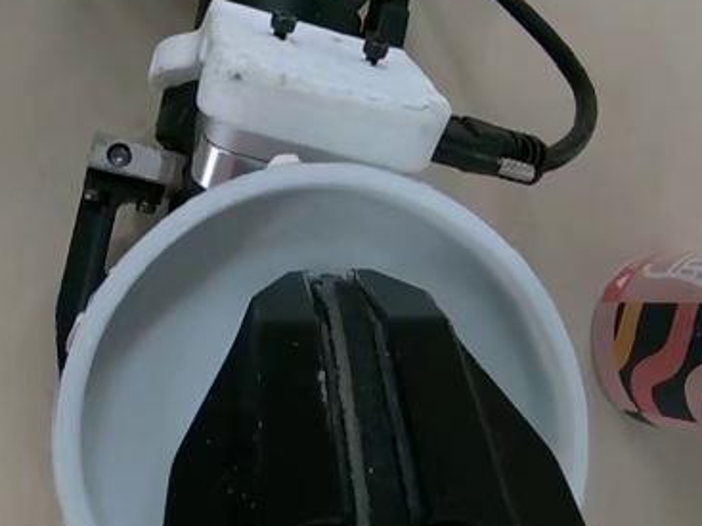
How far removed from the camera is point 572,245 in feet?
0.94

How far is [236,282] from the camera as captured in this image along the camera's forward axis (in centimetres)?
10.6

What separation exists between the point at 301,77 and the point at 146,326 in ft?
0.18

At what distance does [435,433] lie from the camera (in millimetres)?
64

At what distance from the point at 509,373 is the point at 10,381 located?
0.17m

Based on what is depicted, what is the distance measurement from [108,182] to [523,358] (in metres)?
0.12

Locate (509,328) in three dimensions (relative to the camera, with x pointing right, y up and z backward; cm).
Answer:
(2.0, -0.8, -9.7)

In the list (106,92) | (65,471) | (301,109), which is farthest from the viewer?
(106,92)

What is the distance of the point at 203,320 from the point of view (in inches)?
4.09

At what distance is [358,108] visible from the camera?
0.430 ft

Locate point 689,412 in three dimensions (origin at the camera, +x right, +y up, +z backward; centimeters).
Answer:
(10.4, -4.6, -24.4)

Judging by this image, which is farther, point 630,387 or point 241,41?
point 630,387

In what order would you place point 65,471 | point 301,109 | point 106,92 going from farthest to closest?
point 106,92 → point 301,109 → point 65,471

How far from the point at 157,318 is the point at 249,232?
0.056 feet

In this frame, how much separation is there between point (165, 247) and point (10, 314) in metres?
0.15

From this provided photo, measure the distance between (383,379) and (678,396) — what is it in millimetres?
204

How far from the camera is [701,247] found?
30.4 cm

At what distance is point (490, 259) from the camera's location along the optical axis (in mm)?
95

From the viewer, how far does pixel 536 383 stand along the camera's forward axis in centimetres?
9.6

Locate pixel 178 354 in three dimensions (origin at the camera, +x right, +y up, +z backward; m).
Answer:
(-0.023, -0.012, -0.100)

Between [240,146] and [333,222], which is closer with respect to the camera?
[333,222]

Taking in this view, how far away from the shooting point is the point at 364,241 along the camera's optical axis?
0.10 metres

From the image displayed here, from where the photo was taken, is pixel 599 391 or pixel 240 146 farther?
pixel 599 391
